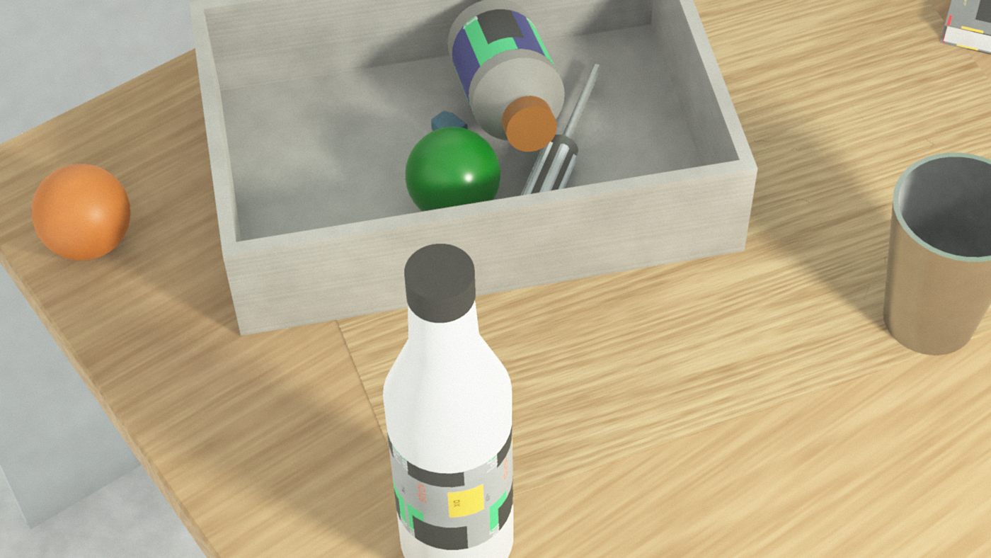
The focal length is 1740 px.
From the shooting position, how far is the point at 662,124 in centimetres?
109.3

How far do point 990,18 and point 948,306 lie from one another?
0.887 feet

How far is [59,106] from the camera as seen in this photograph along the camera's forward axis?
1.55 m

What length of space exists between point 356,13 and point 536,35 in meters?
0.12

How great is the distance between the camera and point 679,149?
108.0cm

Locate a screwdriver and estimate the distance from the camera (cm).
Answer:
(560, 149), 105.2 cm

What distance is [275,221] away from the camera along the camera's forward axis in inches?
41.34

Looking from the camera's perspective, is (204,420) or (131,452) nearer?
(204,420)

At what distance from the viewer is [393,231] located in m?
0.96

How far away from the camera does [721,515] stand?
3.049 ft

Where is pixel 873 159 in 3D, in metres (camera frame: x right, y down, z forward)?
(0.234, -0.074, 1.077)

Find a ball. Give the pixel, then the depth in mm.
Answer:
[81, 212], 997 mm

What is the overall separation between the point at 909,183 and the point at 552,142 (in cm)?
22.3

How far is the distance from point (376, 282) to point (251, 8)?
20.1 cm

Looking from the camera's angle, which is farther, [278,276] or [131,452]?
[131,452]

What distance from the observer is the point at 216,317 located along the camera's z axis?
1012 mm

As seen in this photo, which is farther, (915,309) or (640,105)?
(640,105)

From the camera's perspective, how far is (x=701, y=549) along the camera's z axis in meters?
0.92

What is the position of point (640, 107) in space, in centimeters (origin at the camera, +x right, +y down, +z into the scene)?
(9.1, -10.8, 110.2)
